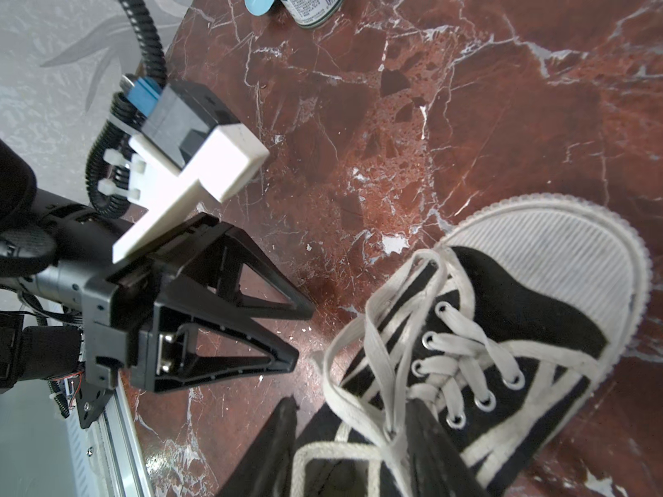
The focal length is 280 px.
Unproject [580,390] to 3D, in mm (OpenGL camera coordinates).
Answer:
(102, -54, -108)

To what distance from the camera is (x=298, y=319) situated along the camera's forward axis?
21.5 cm

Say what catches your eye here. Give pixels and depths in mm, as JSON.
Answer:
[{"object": "toe cap", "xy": [562, 258], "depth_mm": 118}]

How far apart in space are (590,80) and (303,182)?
8.40 inches

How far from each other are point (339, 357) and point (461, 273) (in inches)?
4.45

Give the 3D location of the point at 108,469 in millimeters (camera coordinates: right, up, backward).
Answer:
(-262, -245, -345)

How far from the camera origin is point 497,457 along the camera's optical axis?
0.11 meters

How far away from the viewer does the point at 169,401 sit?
310mm

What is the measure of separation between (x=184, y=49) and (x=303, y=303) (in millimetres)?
476

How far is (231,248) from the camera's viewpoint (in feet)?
0.66

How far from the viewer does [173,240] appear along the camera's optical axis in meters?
0.17

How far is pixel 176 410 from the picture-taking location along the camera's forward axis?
0.30 metres

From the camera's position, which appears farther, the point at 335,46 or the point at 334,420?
the point at 335,46

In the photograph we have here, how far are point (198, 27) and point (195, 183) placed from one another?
0.46 metres

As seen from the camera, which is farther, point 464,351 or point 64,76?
point 64,76

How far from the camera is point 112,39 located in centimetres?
50.7

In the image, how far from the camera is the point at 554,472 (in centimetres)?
13.4

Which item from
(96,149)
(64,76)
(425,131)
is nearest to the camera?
(96,149)
